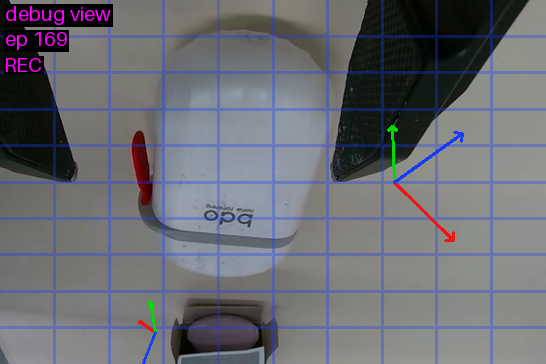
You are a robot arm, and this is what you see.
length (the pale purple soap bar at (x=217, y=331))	4.7 cm
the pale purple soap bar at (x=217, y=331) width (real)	2.3 cm
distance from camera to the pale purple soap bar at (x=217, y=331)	25.3 cm
